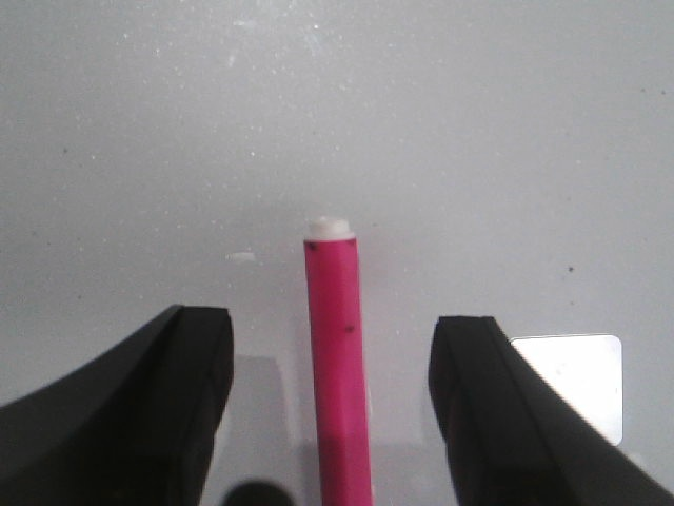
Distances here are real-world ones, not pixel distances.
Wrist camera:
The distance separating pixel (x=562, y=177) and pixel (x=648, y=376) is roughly 6.5 centimeters.
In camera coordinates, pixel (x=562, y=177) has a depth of 15.5 centimeters.
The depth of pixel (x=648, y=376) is 15.7 centimeters.
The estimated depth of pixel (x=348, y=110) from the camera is 15.2 centimeters.
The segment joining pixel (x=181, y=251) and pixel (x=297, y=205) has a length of 3.7 centimeters.
